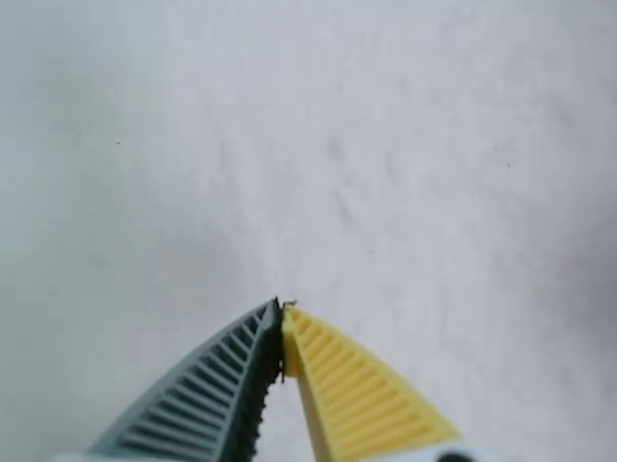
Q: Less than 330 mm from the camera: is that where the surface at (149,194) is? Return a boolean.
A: True
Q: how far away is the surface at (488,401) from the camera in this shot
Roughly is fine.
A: 161 mm.
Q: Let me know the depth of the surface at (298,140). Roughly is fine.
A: 176 mm.
